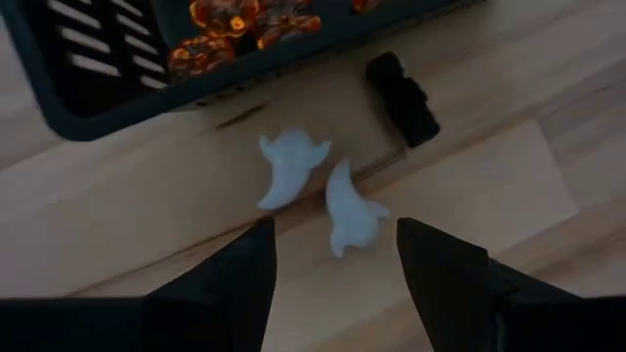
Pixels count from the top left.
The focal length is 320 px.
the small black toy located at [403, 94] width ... 0.5 in
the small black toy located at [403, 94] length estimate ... 1.3 in
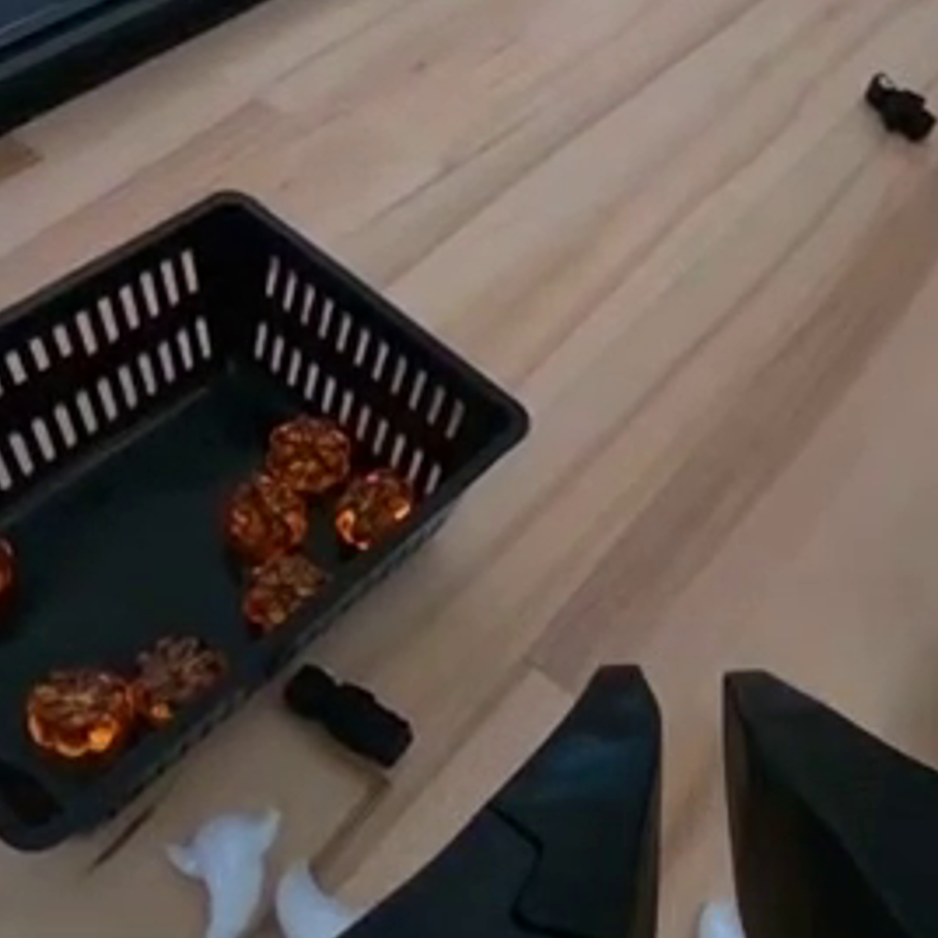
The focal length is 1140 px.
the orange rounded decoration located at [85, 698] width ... 1.0 in
